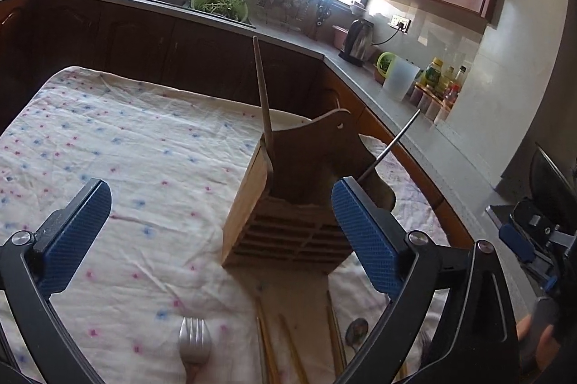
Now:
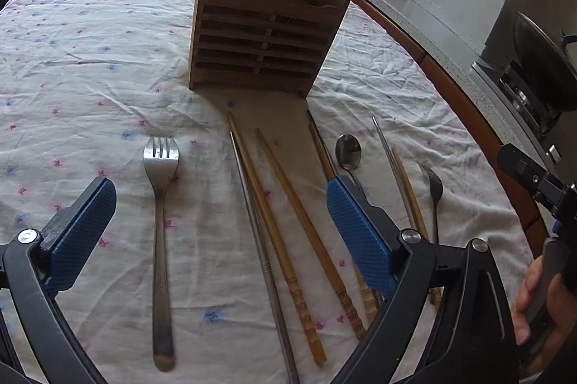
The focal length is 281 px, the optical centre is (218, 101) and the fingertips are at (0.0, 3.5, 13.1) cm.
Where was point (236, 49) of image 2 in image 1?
[277, 245]
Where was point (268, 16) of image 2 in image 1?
[315, 224]
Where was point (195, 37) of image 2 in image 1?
[240, 232]
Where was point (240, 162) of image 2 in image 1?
[262, 346]
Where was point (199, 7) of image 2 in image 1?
[252, 213]
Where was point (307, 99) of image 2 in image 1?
[329, 277]
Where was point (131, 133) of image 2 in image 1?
[165, 313]
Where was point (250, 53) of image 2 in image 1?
[288, 248]
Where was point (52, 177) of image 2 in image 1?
[88, 345]
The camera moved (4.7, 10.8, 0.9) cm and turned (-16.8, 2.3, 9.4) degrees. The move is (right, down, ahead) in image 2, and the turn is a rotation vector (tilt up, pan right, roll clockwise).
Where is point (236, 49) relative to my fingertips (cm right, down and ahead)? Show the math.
Match in image 1: (277, 245)
Lens distortion: too large to triangulate
Depth by eye: about 27.1 cm
Right of the camera = (x - centre x) * depth / focal length = (236 - 218) * 27.1 / 281 = 1.7 cm
Down from the camera = (y - centre y) * depth / focal length = (49 - 101) * 27.1 / 281 = -5.0 cm
Offset = (right, down, depth) - fingertips = (1.7, -5.0, 27.1) - (0.0, 3.5, 13.1) = (1.7, -8.5, 14.0) cm
If I closed now, would that point be between the fingertips? no
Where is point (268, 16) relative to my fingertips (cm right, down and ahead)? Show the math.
Match in image 1: (315, 224)
Lens distortion: too large to triangulate
Depth by eye: about 25.0 cm
Right of the camera: about 4.7 cm
Down from the camera: about -8.0 cm
Offset = (right, down, depth) - fingertips = (4.7, -8.0, 25.0) - (0.0, 3.5, 13.1) = (4.7, -11.5, 11.9) cm
If I closed now, would that point be between the fingertips? no
